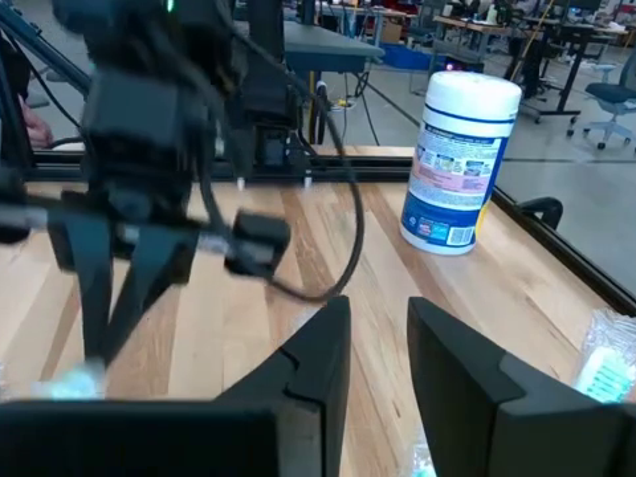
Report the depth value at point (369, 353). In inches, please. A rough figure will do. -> around 16 in
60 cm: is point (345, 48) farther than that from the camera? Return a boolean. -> true
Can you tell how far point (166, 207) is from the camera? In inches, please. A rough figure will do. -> around 10 in
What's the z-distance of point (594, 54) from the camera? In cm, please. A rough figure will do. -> around 478 cm
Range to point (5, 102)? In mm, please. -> around 578 mm
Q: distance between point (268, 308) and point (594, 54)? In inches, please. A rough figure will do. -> around 229 in
